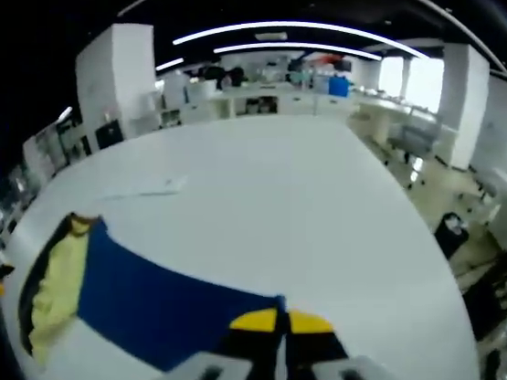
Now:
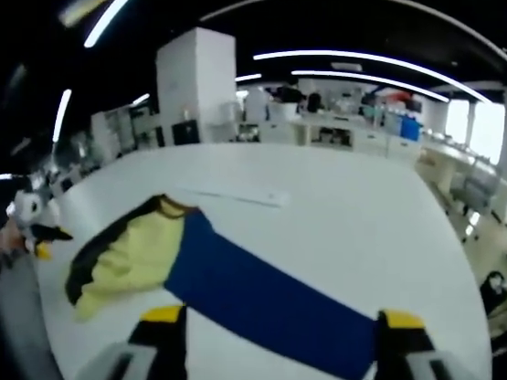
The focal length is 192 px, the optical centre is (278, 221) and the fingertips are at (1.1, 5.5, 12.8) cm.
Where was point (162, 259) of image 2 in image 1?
[72, 287]
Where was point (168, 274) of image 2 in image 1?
[78, 302]
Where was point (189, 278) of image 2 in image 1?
[95, 301]
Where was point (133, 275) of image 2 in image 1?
[54, 310]
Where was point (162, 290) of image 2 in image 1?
[77, 319]
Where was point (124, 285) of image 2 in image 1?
[52, 323]
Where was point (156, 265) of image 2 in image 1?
[69, 294]
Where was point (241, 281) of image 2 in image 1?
[136, 293]
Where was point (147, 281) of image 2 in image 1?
[64, 314]
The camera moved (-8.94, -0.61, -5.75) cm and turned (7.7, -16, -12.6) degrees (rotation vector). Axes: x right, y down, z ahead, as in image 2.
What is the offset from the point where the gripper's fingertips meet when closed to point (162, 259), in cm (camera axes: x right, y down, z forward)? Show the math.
Same point in image 1: (72, 287)
Lens distortion: too large to triangulate
Depth ≈ 28.7 cm
Right of the camera ≈ -20.5 cm
Down from the camera ≈ 6.8 cm
Offset = (right, down, depth) - fingertips = (-20.5, 6.8, 28.7) - (1.1, 5.5, 12.8) = (-21.6, 1.3, 15.9) cm
Is that point where the fingertips would close? no
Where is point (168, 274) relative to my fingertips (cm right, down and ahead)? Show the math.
Same point in image 1: (78, 302)
Lens distortion: too large to triangulate
Depth ≈ 26.0 cm
Right of the camera ≈ -17.5 cm
Down from the camera ≈ 8.4 cm
Offset = (right, down, depth) - fingertips = (-17.5, 8.4, 26.0) - (1.1, 5.5, 12.8) = (-18.6, 2.9, 13.2) cm
Is that point where the fingertips would close? no
